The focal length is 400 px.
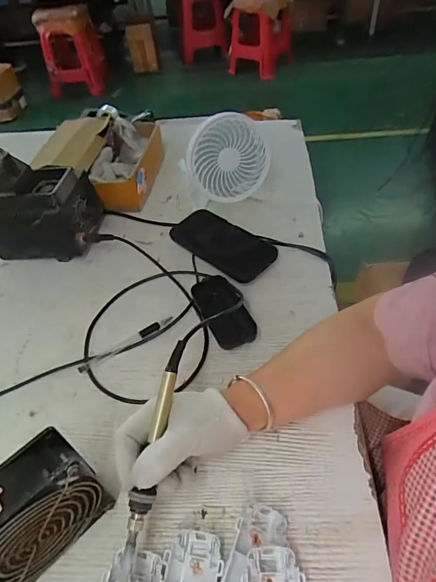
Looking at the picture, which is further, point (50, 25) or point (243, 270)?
point (50, 25)

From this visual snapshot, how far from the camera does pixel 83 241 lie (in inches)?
22.66

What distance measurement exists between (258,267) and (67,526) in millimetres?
373

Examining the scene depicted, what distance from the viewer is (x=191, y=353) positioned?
48.0cm

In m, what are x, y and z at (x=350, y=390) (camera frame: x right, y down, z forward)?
(0.139, 0.104, 0.412)

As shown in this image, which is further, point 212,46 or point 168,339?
point 212,46

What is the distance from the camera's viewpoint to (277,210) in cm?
66.2

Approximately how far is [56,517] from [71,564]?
72 millimetres

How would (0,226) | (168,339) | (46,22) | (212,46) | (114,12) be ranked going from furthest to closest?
(212,46)
(114,12)
(46,22)
(0,226)
(168,339)

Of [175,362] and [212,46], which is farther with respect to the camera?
[212,46]

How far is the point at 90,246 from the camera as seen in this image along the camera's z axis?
1.917ft

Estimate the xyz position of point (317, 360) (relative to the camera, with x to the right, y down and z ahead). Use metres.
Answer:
(0.102, 0.071, 0.406)

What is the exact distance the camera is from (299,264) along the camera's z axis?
0.57m

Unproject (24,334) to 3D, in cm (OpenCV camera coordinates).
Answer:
(-25.3, 5.7, 51.8)

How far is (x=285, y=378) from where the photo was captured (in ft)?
1.31

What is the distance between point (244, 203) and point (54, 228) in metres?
0.29

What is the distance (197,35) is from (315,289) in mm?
2124

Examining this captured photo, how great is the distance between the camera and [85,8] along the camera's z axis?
5.352ft

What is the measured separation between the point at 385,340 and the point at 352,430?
100 mm

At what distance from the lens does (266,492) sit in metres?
0.38

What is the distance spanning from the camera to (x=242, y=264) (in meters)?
0.56

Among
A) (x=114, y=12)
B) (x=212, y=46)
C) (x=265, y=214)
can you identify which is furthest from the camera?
(x=212, y=46)

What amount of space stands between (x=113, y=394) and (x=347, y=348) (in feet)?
0.87
